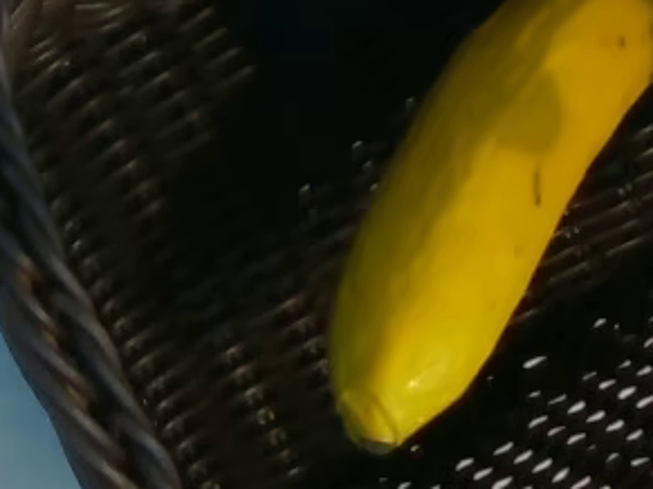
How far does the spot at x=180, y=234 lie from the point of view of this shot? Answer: 0.175 m.
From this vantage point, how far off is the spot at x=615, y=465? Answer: 0.180 m.
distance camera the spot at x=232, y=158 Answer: 0.177 m.
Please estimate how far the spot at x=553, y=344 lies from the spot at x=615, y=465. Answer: 0.023 m.
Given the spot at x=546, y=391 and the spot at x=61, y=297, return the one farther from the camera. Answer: The spot at x=546, y=391.
